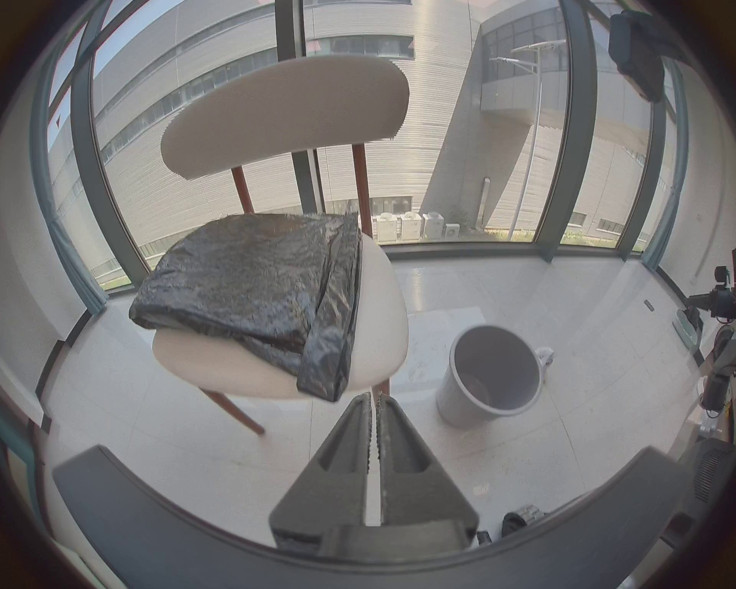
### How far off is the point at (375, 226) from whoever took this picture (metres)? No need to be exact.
1.04 m

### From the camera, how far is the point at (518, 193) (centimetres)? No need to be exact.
94 cm

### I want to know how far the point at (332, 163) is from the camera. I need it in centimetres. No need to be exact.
82 cm

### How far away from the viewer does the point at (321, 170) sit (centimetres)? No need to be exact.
84 cm

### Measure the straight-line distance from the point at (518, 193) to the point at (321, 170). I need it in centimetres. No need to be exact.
113 cm

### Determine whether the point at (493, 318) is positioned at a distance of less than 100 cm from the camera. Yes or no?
yes

